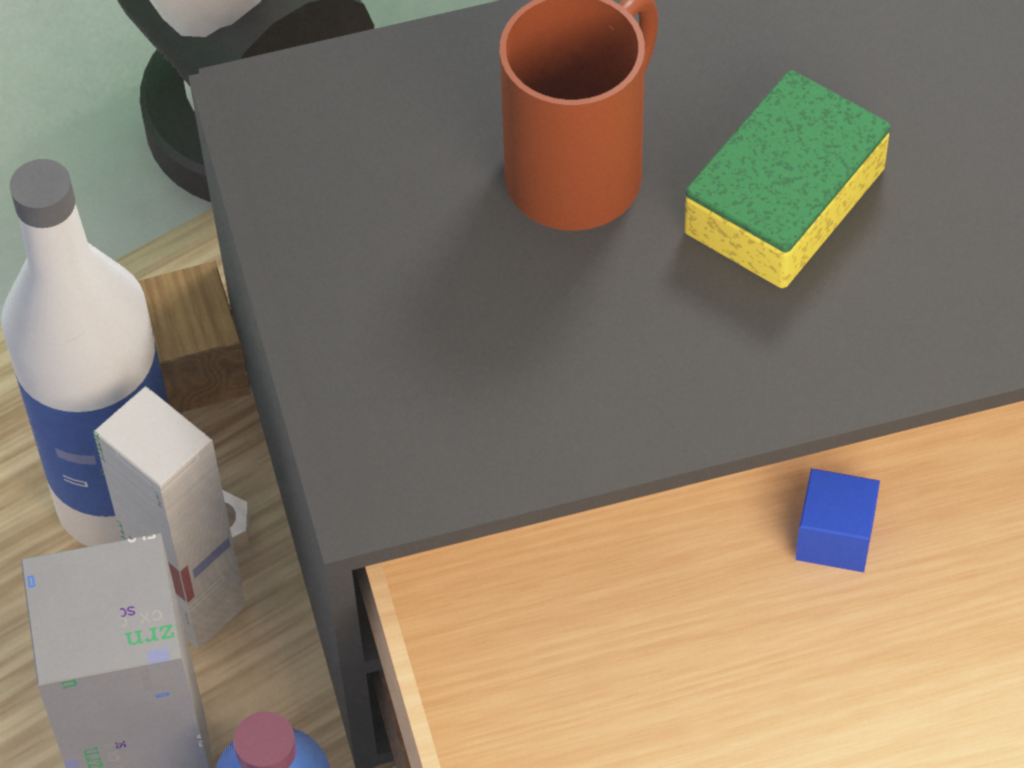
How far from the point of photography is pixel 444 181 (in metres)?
1.559

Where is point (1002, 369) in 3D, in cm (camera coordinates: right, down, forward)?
(24.3, -0.7, 148.9)

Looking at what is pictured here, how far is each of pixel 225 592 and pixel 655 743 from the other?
0.285 metres

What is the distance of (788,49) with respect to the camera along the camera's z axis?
1.601 metres

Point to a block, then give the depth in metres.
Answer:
(195, 337), 1.719 metres

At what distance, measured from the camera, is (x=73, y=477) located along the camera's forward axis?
5.394 feet

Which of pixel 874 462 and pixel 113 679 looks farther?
pixel 874 462

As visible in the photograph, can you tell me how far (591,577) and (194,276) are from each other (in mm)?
337

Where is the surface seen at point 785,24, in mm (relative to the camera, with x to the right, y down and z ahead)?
(147, -193, 1610)

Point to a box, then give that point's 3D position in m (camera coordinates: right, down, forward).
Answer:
(115, 657), at (-0.191, 0.132, 1.447)

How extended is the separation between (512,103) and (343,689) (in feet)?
1.039

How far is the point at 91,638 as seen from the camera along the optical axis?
4.766 ft

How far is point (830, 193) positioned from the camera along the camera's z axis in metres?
1.503

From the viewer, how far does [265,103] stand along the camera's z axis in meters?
1.589

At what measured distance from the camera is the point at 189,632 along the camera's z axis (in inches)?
65.48

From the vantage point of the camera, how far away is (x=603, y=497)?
145.9 cm

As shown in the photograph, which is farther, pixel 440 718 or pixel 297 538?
pixel 297 538

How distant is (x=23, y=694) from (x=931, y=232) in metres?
0.560
